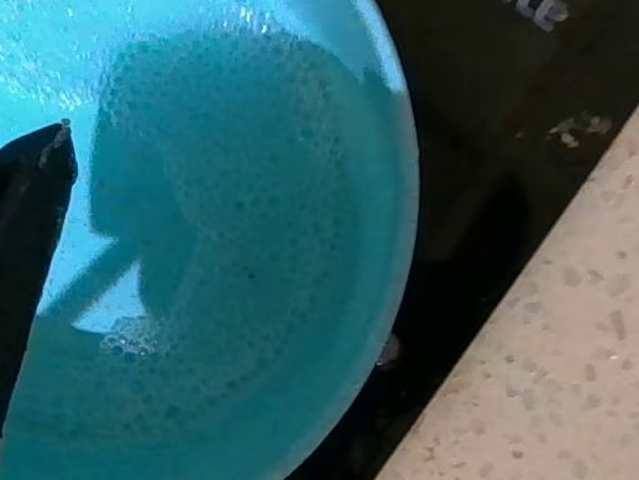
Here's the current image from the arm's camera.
(1) depth from camera for the black hob at (523, 67)
I need it in centimeters. Digits only.
Solution: 17.5
(2) depth from camera for the spot at (73, 368)
I need it in centimeters. Digits only.
Solution: 16.6
(3) depth from camera for the spot at (150, 407)
I need it in centimeters. Digits only.
Solution: 16.5
(4) depth from camera for the spot at (495, 332)
I need it in centimeters. Digits only.
Solution: 17.8
(5) depth from camera for the spot at (258, 311)
I need it in centimeters. Digits only.
Solution: 16.7
(6) depth from camera for the spot at (284, 209)
I need it in centimeters. Digits only.
Solution: 16.6
(7) Could you estimate how far the spot at (533, 77) is from the camera (centimeters)? Digits only.
Solution: 17.5
